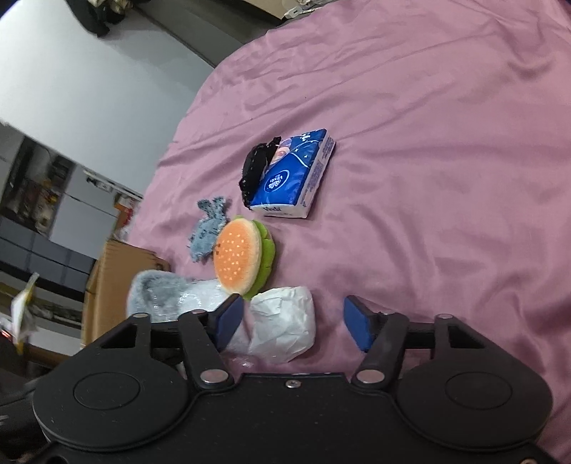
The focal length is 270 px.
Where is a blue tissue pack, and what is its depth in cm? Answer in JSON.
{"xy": [288, 187], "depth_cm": 18.4}
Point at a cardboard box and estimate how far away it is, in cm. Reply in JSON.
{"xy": [121, 261], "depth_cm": 27.5}
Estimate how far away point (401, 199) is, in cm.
15.0
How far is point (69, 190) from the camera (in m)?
1.784
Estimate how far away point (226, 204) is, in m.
0.276
